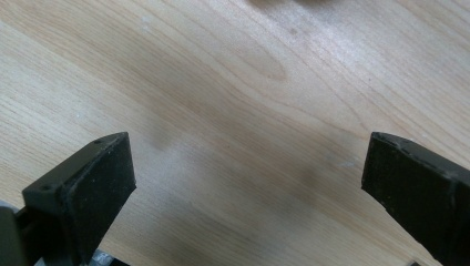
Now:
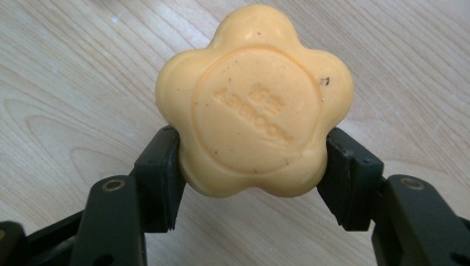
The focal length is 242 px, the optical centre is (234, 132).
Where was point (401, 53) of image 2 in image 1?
out of view
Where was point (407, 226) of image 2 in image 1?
on the gripper
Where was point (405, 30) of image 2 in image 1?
out of view
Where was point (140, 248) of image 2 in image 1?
on the gripper
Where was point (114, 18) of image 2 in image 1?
out of view
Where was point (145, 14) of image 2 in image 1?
out of view
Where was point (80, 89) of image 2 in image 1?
out of view
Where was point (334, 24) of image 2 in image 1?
out of view
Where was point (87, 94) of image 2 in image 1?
out of view
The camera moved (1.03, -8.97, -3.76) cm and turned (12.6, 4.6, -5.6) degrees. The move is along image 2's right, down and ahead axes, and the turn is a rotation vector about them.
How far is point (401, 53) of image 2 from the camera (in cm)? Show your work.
Same point in image 1: out of view, so can't triangulate
Depth ≈ 14.2 cm
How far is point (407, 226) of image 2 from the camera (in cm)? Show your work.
Same point in image 1: it moves with the camera, so can't triangulate
Depth ≈ 5.4 cm
